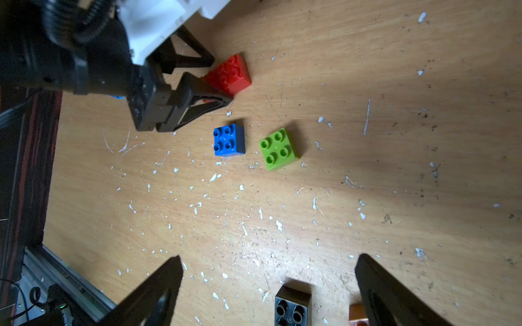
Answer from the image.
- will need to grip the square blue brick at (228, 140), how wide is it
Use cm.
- 3.6 centimetres
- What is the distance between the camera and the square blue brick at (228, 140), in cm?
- 20.8 centimetres
